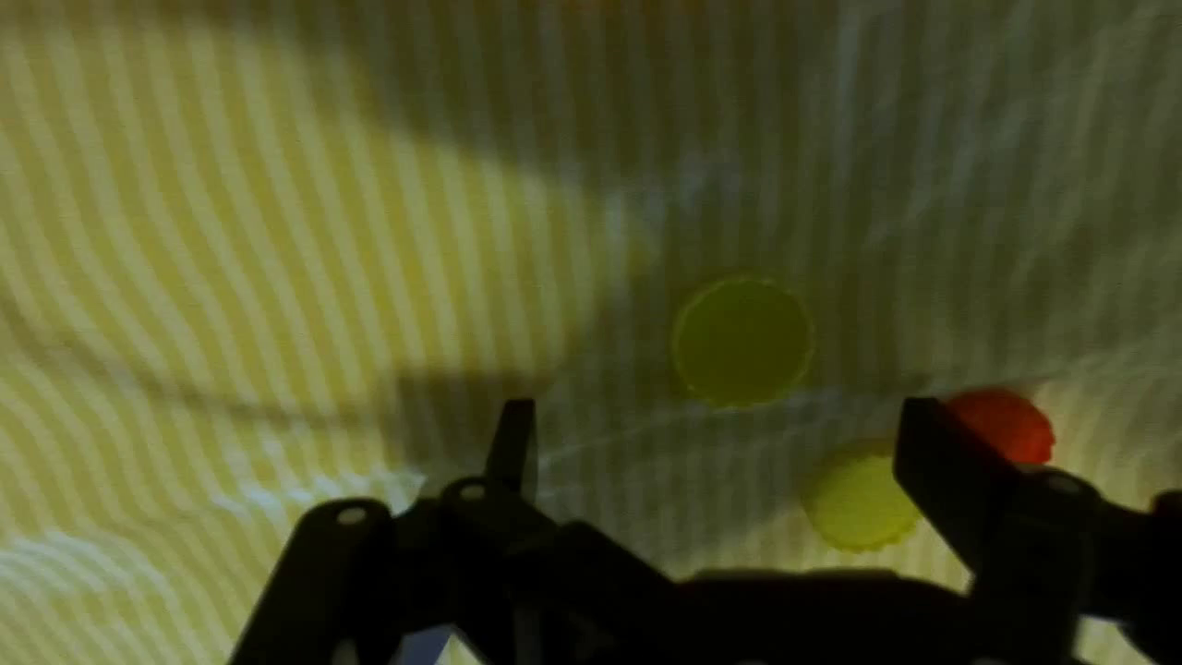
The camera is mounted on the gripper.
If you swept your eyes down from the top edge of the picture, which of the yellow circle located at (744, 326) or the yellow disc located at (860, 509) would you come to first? The yellow circle
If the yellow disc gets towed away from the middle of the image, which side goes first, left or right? Right
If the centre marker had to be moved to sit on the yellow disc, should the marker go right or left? Right
